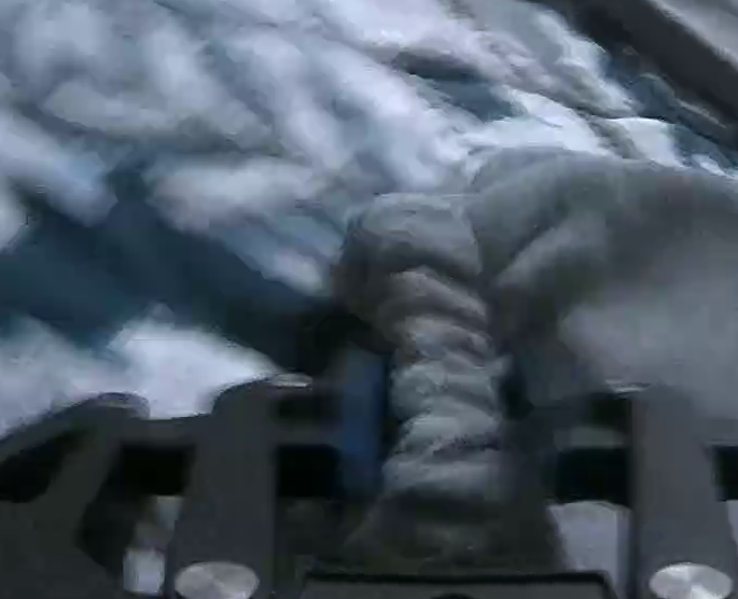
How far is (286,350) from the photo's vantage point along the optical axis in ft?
0.488

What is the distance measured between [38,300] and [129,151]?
0.039 meters

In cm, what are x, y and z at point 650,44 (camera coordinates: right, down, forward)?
(9.6, -8.6, 25.4)

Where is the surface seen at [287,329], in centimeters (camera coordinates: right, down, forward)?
(-1.5, 0.6, 15.0)

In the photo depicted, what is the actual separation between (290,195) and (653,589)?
0.121m

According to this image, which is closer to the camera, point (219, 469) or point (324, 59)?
point (219, 469)

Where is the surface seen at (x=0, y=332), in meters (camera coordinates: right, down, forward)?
(-0.063, 0.007, 0.127)

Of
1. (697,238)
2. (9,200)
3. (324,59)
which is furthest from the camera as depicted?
(324,59)

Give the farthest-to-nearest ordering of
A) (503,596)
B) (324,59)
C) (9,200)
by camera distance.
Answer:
1. (324,59)
2. (9,200)
3. (503,596)

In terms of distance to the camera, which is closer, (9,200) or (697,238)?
(9,200)

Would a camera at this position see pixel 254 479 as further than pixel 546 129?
No

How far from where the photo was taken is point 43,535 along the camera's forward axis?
0.070m

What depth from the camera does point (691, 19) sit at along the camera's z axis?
0.254m

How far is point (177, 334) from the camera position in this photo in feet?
0.463

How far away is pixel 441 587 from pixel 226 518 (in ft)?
0.072

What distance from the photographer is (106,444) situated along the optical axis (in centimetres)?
8.9

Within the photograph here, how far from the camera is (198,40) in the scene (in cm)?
17.9

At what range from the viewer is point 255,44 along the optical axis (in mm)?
186

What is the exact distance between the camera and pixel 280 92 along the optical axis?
181mm

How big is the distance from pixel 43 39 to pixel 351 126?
0.074 m

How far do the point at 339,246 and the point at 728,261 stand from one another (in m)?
0.089

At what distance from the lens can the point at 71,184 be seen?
0.481ft
